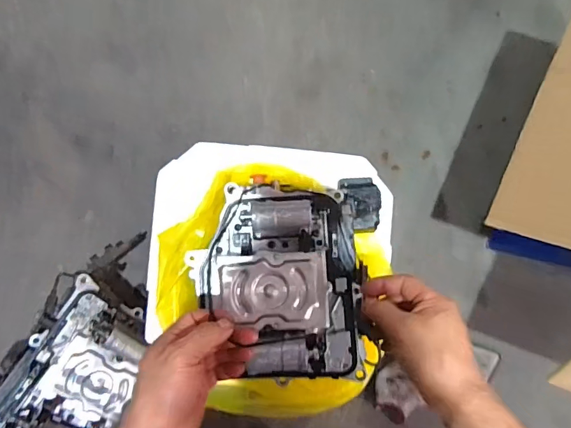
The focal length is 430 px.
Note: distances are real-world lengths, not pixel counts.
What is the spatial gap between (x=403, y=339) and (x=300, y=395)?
263mm

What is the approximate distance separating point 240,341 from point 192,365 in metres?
0.05

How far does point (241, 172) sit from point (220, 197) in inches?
2.15

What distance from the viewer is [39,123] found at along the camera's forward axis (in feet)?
2.52

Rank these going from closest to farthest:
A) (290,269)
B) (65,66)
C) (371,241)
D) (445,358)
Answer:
(445,358), (290,269), (371,241), (65,66)

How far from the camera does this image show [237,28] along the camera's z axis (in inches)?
30.66

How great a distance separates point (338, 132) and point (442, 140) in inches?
7.40

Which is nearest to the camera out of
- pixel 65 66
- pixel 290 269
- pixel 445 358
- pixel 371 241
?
pixel 445 358

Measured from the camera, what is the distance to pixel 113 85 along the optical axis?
77.4 cm

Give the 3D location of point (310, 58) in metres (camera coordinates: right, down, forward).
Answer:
(0.044, -0.279, 0.777)

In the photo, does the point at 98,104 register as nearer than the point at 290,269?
No

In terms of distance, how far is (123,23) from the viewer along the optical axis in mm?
777

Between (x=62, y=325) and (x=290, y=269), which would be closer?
(x=290, y=269)

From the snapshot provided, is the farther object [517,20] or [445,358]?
[517,20]

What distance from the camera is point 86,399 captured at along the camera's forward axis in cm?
62.1

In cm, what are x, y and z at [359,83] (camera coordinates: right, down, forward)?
(13.2, -23.3, 77.4)

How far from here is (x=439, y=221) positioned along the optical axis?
30.83 inches

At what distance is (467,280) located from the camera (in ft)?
2.60

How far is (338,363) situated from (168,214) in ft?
1.00

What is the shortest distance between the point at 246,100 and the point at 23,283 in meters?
0.51

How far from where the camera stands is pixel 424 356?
0.35 m

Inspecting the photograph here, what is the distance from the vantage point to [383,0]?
2.542ft

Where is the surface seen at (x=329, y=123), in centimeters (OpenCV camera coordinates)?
(7.8, -16.2, 78.1)
